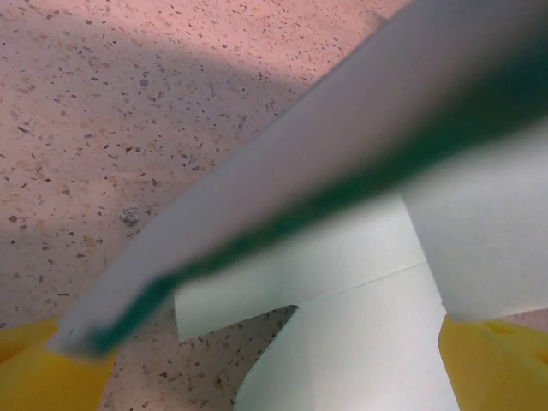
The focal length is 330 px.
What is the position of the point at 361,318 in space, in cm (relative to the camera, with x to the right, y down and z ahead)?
(4.4, 5.7, 16.5)

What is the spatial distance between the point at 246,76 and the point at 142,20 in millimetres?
64

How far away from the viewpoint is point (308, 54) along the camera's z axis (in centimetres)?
24.5

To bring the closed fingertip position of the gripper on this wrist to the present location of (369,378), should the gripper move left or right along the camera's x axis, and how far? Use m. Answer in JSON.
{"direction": "right", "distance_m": 0.044}

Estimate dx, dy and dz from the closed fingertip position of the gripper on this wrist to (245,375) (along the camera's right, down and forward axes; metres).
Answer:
(-0.014, 0.040, 0.051)

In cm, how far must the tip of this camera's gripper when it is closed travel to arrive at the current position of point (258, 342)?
6.6

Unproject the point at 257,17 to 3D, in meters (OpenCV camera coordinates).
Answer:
(-0.012, -0.130, 0.230)

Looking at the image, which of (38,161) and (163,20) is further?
(163,20)

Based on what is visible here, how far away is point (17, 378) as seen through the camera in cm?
6.0

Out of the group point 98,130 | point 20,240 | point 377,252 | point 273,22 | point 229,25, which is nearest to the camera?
point 20,240

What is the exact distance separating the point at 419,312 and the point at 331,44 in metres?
0.208

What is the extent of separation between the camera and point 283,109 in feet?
0.695

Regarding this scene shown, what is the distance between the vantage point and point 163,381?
12.8 cm

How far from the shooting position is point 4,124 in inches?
5.13

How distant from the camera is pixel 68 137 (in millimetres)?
141

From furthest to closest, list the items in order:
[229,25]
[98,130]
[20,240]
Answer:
[229,25] → [98,130] → [20,240]

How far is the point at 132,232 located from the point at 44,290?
0.037 meters

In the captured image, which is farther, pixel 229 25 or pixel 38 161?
pixel 229 25

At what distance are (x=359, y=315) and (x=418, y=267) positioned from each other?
4.6 cm

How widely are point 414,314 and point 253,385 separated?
0.092 metres

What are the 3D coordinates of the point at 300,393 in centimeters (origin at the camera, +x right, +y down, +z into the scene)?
(1.2, 8.3, 14.7)

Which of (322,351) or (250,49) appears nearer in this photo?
(322,351)

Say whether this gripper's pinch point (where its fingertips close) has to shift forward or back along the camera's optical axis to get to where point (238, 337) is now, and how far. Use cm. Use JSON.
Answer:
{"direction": "forward", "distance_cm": 5.5}

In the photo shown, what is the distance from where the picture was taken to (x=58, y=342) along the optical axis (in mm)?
71

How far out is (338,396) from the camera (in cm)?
15.0

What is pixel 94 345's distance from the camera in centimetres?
8.3

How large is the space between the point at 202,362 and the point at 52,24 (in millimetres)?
167
